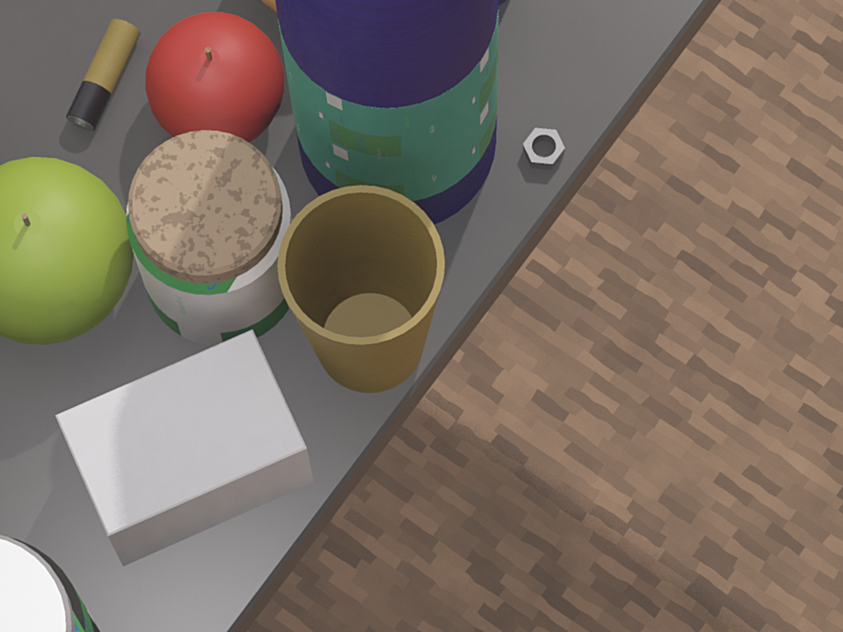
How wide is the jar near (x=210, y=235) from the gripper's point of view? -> roughly 0.2ft
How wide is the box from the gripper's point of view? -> roughly 0.3ft
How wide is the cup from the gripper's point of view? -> roughly 0.2ft
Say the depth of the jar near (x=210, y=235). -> Somewhere near 4.2ft.
